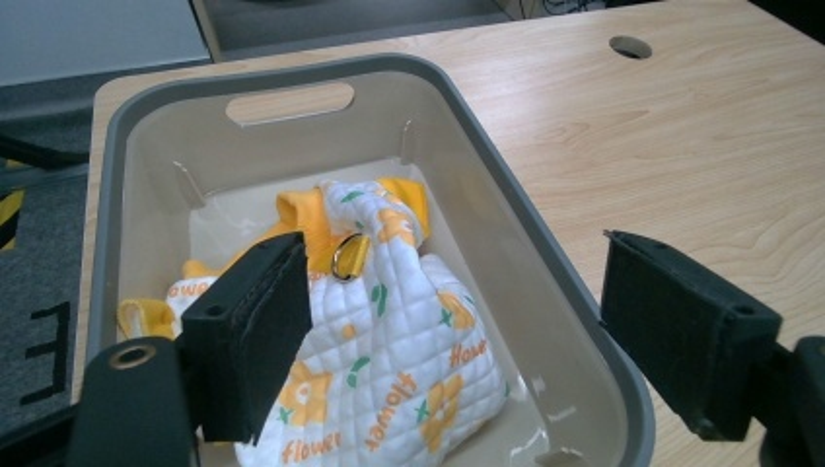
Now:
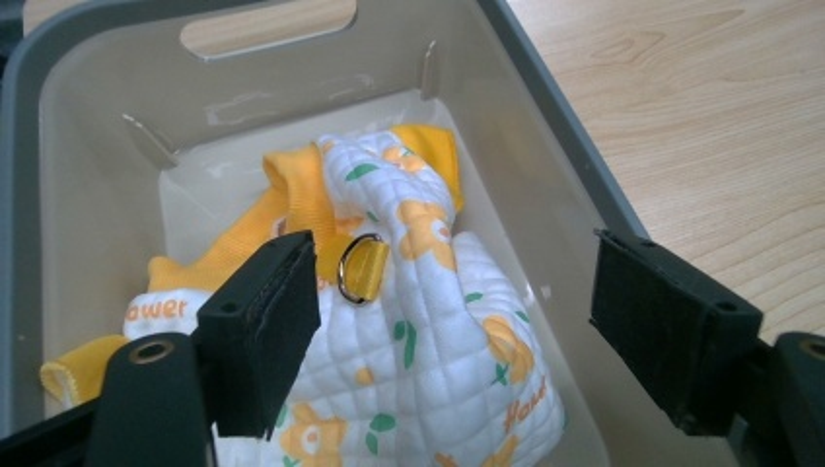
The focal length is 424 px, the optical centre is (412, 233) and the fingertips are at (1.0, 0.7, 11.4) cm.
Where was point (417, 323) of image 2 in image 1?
[388, 283]
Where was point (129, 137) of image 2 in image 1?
[175, 179]
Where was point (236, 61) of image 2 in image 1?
[264, 127]
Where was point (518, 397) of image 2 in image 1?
[460, 342]
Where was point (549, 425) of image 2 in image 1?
[490, 380]
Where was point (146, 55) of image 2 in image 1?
[201, 120]
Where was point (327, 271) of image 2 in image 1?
[323, 266]
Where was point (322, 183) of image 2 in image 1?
[322, 210]
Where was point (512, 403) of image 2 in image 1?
[456, 345]
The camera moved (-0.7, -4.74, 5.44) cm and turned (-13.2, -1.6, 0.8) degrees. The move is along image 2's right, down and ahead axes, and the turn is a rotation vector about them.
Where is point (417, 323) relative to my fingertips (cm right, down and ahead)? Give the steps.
In image 1: (388, 283)
Lens distortion: small
Corrected for the turn = (388, 283) rotated by (13.2, 1.6, -0.8) degrees = (400, 185)
Parallax in y = 185 − 323 = -138 px
Pixels from centre = 185 − 233 = -48 px
Depth = (focal length × move down − pixels from centre × move ahead) / parallax = (424 × (-4.74) − (-48) × 5.44) / (-138) = (-2009.76 − (-261.12)) / (-138) = -1748.64 / (-138) = 12.7 cm
Right of the camera = (x − centre x) × depth / focal length = (417 − 412) × 12.7 / 424 = 0.1 cm
Down from the camera = (y − centre y) × depth / focal length = (323 − 233) × 12.7 / 424 = 2.7 cm
From the fingertips = (right, down, depth) − fingertips = (0.1, 2.7, 12.7) − (1.0, 0.7, 11.4) = (-0.9, 2.0, 1.3) cm
Would the fingertips close on that exact spot? no
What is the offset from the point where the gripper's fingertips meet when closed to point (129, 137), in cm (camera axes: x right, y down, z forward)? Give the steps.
In image 1: (175, 179)
Lens distortion: small
Corrected for the turn = (175, 179) rotated by (13.2, 1.6, -0.8) degrees = (176, 80)
Parallax in y = 80 − 137 = -57 px
Pixels from centre = 80 − 233 = -153 px
Depth = (focal length × move down − pixels from centre × move ahead) / parallax = (424 × (-4.74) − (-153) × 5.44) / (-57) = (-2009.76 − (-832.32)) / (-57) = -1177.44 / (-57) = 20.7 cm
Right of the camera ≈ -14.0 cm
Down from the camera ≈ -4.8 cm
From the fingertips = (right, down, depth) − fingertips = (-14.0, -4.8, 20.7) − (1.0, 0.7, 11.4) = (-15.0, -5.5, 9.3) cm
Would the fingertips close on that exact spot? no
